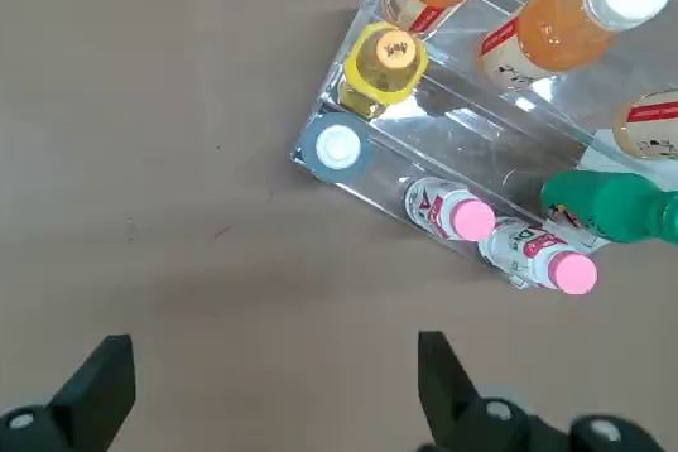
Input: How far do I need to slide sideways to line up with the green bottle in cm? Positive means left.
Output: -28.2
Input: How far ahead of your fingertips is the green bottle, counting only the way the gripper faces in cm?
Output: 26.5
